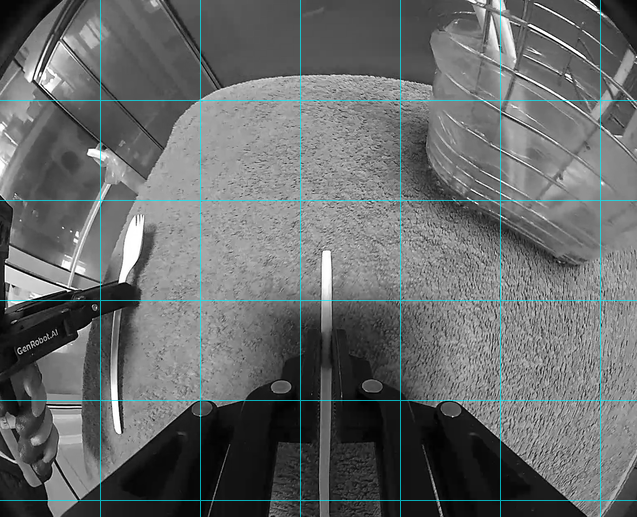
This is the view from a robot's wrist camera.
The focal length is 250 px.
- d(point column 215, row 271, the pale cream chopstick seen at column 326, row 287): 7.3 cm
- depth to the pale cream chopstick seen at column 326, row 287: 12.7 cm
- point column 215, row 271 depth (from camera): 15.0 cm
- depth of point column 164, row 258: 16.5 cm
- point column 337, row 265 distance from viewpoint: 13.3 cm
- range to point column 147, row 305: 15.6 cm
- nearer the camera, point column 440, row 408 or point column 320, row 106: point column 440, row 408
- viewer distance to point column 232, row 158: 18.0 cm
